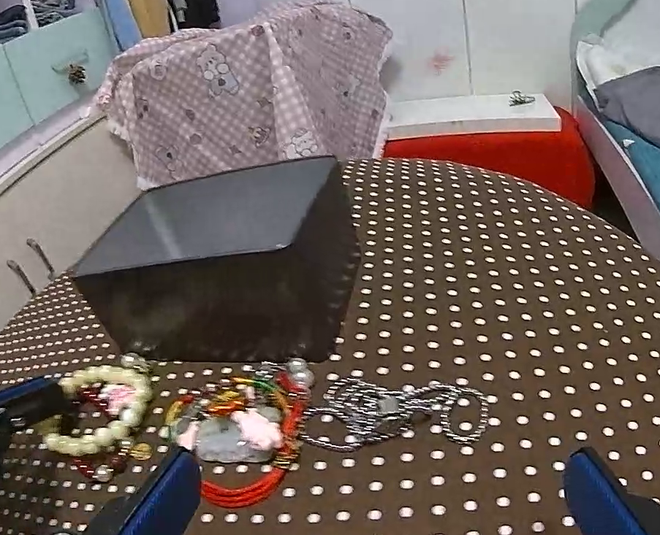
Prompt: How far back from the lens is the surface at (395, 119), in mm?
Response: Approx. 1438mm.

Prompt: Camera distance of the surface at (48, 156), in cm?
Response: Approx. 84.0cm.

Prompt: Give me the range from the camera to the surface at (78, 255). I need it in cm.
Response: Approx. 92.3cm.

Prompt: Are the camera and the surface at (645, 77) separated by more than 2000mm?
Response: No.

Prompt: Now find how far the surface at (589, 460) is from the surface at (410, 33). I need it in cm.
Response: Approx. 163.3cm.

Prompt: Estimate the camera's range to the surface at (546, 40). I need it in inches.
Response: Approx. 51.7in.

